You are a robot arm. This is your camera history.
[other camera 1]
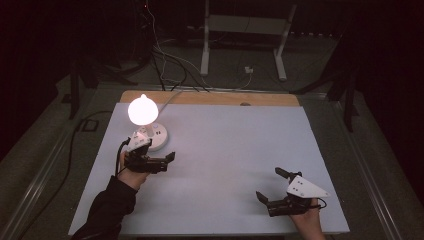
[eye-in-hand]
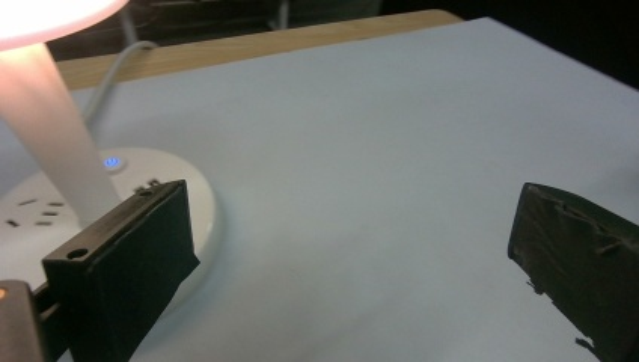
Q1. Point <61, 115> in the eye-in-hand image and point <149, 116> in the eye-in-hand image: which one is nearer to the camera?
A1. point <61, 115> in the eye-in-hand image

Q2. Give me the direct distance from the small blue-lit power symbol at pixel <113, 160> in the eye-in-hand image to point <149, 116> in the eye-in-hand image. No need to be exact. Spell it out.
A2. nine centimetres

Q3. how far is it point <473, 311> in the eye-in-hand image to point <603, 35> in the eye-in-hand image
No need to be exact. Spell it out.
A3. seventy-six centimetres

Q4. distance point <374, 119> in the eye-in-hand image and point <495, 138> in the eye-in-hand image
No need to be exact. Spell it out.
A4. twelve centimetres

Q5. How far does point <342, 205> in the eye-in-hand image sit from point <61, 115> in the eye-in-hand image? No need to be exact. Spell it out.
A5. seventeen centimetres

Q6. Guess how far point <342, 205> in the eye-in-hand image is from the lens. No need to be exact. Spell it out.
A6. twenty-four centimetres

